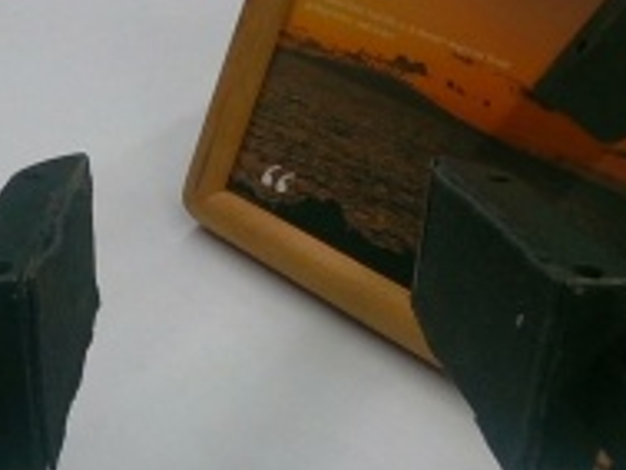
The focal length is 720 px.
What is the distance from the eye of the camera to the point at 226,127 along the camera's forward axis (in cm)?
22.9

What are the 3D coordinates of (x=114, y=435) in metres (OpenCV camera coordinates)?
(-0.052, 0.052, 0.182)

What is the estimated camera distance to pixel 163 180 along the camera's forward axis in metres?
0.264

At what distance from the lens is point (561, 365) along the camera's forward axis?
84 mm

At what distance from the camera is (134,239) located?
23.8 centimetres

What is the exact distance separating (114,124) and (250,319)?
0.388 ft

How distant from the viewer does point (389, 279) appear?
0.703ft

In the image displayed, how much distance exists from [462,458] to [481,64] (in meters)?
0.104

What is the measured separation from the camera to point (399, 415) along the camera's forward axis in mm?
200

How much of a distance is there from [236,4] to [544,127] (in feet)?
0.767

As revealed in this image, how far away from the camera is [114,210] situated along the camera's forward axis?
0.249 metres

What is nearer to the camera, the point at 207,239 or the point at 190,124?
the point at 207,239

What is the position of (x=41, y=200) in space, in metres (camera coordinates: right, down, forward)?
(-0.036, -0.005, 0.090)

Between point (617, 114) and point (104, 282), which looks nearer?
point (617, 114)

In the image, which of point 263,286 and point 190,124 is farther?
point 190,124

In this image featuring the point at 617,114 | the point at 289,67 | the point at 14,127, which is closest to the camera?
the point at 617,114

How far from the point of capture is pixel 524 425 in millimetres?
88

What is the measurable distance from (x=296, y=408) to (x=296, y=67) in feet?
0.333

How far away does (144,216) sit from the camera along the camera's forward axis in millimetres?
248

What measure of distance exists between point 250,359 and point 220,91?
8.5cm

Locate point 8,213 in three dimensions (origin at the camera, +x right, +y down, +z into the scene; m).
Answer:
(-0.038, -0.003, 0.086)

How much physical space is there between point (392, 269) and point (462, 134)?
0.043 m

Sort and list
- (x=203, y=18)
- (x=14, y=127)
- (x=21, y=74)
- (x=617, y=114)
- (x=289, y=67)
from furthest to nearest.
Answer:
(x=203, y=18), (x=21, y=74), (x=14, y=127), (x=289, y=67), (x=617, y=114)
